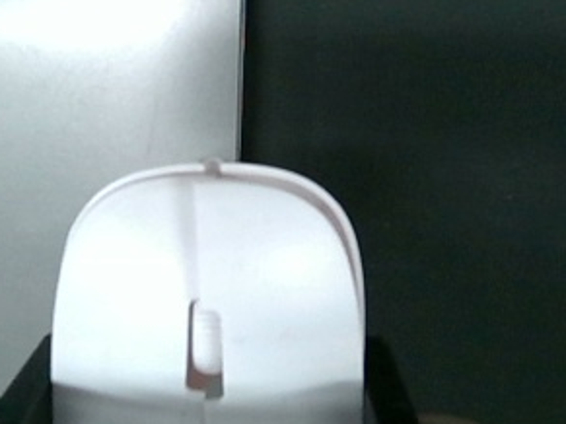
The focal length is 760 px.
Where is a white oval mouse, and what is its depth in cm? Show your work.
Location: (209, 316)
Endpoints: (53, 367), (362, 367)
Span in the image = 362 - 53 = 309 px
True span ~ 5.3 cm
Distance from the camera = focal length * true span / span in the image = 760 * 5.3 / 309 = 13.0 cm
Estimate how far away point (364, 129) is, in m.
0.21
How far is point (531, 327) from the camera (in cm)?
20.9
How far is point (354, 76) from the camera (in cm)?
20.7
